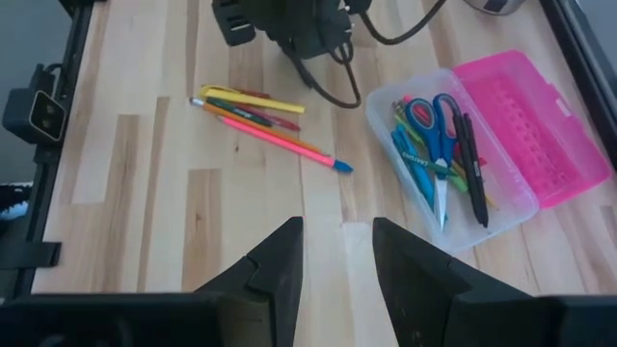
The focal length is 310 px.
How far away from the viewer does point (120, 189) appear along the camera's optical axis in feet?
1.148

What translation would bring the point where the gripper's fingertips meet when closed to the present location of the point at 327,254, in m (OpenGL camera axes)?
(0.009, -0.070, -0.243)

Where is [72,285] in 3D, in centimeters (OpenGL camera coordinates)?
(-23.8, -11.0, -31.1)

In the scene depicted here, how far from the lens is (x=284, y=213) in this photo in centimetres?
36.3

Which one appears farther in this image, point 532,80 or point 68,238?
point 532,80

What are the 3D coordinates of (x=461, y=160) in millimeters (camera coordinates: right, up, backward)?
(191, 20, -393)

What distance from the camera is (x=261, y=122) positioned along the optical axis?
39.6cm

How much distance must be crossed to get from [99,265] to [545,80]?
609mm

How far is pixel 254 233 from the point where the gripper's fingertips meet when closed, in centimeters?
25.7

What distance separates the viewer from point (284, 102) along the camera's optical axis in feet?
1.344

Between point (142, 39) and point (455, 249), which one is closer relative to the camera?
point (455, 249)

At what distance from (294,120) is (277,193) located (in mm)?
102

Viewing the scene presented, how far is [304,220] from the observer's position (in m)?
0.363

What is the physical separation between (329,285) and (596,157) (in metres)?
0.391

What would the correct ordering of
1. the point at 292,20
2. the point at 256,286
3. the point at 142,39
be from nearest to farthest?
the point at 256,286 → the point at 292,20 → the point at 142,39

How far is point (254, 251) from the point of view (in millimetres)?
78

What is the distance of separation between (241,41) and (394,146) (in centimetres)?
21.0

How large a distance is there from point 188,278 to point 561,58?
2.108ft

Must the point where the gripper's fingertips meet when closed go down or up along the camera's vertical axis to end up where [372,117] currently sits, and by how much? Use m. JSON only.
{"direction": "up", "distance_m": 0.093}

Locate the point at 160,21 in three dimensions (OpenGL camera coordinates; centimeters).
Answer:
(-21.0, 21.8, -43.8)

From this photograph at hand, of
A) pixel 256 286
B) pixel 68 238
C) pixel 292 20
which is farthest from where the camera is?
pixel 68 238

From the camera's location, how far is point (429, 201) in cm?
37.8

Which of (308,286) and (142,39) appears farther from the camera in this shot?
(142,39)

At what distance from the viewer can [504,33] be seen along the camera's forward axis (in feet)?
1.683

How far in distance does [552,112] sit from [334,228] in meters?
0.360

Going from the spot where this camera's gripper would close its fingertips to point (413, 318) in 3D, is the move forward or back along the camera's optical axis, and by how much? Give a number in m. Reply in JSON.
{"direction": "back", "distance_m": 0.034}

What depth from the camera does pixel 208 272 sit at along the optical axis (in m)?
0.331
